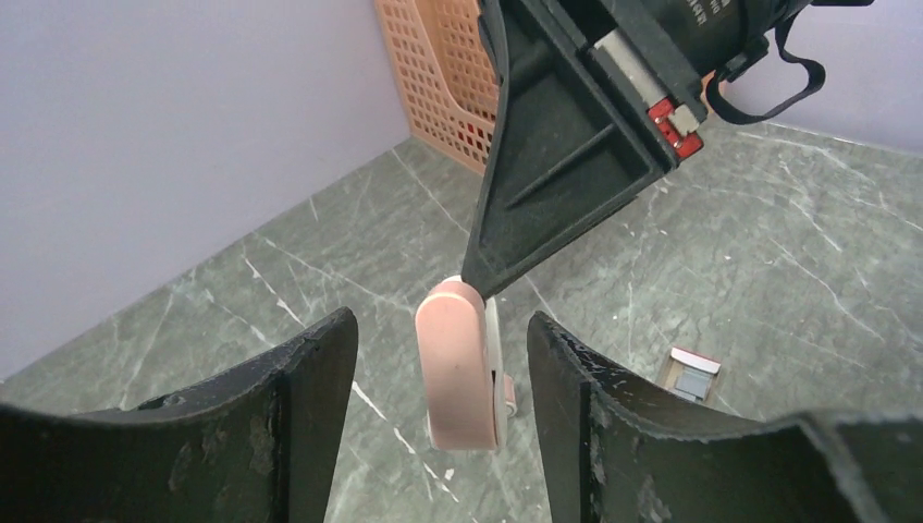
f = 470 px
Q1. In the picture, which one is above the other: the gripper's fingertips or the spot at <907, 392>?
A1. the gripper's fingertips

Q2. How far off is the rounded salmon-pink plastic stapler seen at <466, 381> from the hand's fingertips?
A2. 1.0 inches

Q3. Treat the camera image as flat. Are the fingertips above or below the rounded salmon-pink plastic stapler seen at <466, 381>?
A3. above

